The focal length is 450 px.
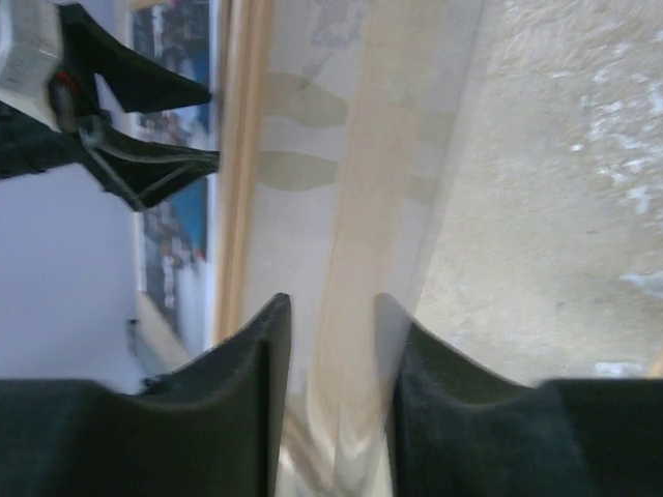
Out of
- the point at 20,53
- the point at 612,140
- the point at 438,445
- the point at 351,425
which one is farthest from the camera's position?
the point at 351,425

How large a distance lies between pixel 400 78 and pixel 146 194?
0.222 meters

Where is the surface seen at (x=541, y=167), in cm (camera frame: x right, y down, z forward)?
(8.1, -3.1, 17.2)

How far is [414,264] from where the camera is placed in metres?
0.233

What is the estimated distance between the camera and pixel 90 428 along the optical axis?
0.038 meters

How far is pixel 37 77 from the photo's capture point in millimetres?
256

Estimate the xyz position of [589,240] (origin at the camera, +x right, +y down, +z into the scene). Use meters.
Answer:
(0.093, -0.003, 0.160)

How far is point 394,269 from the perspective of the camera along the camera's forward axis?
0.246 metres

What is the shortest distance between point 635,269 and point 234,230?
31.9 centimetres

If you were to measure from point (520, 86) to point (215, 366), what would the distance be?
0.517ft

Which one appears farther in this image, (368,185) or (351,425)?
(351,425)

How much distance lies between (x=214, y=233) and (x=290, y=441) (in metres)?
0.205

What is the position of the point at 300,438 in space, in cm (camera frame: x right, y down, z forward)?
(-2.4, 14.7, 34.5)

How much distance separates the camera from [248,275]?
398 millimetres

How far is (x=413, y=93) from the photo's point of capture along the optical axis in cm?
22.0

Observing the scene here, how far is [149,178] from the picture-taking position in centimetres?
34.3

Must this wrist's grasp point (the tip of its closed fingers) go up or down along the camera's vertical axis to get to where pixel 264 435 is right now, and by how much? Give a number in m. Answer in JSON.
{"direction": "down", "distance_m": 0.025}

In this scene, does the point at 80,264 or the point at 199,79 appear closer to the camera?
the point at 199,79

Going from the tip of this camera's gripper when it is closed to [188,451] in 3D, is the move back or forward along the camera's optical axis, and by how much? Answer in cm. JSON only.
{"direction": "back", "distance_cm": 9.6}

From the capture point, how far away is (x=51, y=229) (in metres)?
0.717

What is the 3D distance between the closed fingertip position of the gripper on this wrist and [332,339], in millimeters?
159

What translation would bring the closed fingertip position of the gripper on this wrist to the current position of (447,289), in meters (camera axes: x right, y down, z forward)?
(0.056, 0.002, 0.068)

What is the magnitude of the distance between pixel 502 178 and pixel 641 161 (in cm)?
5.1

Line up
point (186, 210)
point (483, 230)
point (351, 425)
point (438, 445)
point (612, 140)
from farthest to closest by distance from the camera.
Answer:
point (186, 210) > point (351, 425) > point (483, 230) > point (612, 140) > point (438, 445)

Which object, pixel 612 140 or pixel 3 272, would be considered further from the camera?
pixel 3 272

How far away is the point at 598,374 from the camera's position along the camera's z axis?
0.535ft

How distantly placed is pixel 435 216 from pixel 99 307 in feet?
2.421
